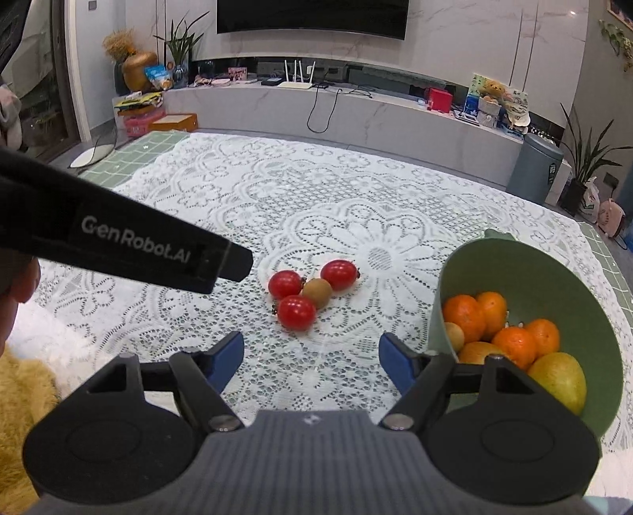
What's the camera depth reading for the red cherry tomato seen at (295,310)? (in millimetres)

240 millimetres

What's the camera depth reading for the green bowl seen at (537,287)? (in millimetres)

234 millimetres

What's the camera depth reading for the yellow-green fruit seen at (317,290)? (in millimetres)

260 millimetres

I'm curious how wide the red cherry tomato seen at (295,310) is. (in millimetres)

32 millimetres

